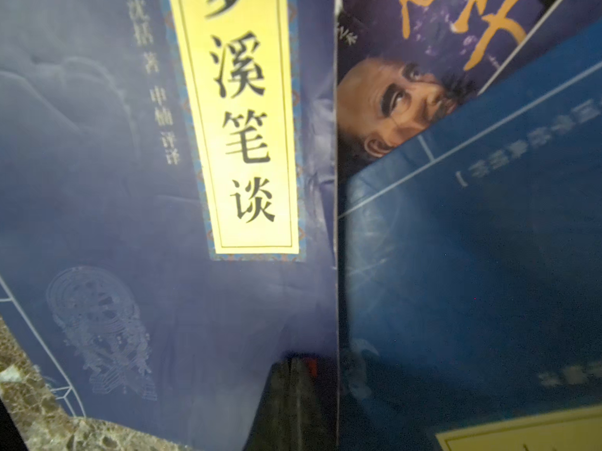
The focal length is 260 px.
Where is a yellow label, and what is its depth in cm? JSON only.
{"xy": [229, 21], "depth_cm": 6.9}
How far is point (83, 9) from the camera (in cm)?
7.0
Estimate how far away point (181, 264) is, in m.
0.097
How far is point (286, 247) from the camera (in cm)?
8.9
